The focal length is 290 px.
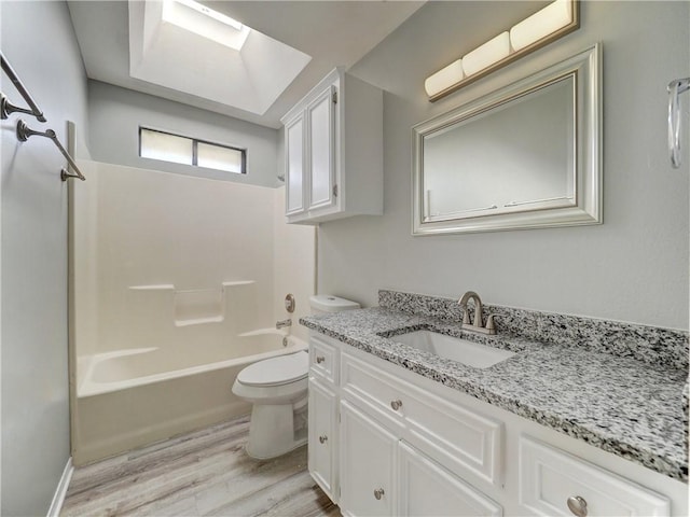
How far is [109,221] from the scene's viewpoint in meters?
2.48

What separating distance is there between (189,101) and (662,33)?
3.47 meters

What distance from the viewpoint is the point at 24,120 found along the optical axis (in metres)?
1.16

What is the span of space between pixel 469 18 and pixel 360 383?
1674 millimetres

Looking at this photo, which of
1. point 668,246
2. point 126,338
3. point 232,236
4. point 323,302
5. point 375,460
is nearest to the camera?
point 668,246

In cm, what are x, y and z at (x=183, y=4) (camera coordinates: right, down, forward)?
(-129, -203, 233)

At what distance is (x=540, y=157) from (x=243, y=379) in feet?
6.26

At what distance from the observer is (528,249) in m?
1.14

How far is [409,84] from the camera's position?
1.63 meters

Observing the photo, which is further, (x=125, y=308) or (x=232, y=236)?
(x=232, y=236)

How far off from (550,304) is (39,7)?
252 centimetres

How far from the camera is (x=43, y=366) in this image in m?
1.33

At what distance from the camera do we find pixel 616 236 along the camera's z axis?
93 centimetres

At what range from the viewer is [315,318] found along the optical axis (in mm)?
1484

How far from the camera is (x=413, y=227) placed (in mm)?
1573

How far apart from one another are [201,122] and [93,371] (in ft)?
8.41

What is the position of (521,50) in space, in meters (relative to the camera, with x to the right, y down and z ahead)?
(0.68, -0.80, 1.12)

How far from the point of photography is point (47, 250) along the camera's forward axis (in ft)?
4.69

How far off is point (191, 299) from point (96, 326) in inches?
28.3

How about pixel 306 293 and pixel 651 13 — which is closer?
pixel 651 13

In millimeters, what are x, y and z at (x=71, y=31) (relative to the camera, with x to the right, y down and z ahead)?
(-1834, -1523, 1962)

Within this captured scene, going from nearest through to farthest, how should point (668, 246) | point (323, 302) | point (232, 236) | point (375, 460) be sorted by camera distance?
point (668, 246), point (375, 460), point (323, 302), point (232, 236)

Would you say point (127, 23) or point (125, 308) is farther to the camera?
point (125, 308)
